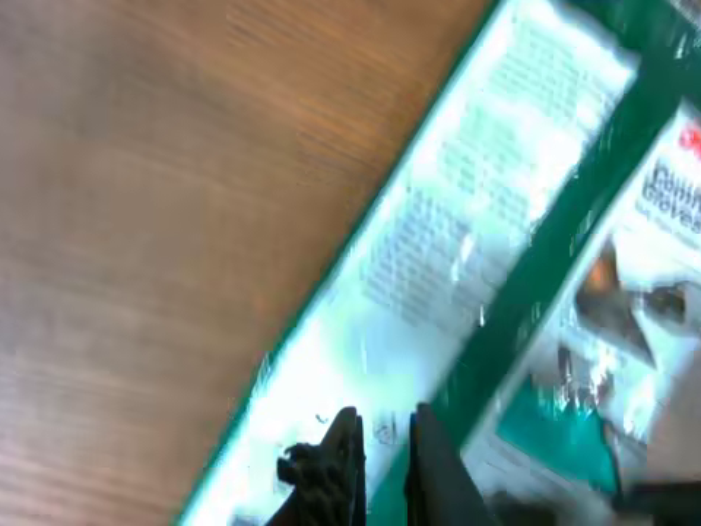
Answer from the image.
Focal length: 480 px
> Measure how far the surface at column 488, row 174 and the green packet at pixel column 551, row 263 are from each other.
About 1.5 inches.
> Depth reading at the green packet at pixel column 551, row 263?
About 6.4 inches.
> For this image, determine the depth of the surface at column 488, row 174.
About 6.3 inches.
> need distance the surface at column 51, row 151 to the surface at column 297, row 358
About 3.7 inches.
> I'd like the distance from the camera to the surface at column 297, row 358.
About 6.2 inches.
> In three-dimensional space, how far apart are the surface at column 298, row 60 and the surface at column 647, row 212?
About 5.3 inches.
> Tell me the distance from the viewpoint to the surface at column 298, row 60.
About 6.0 inches.
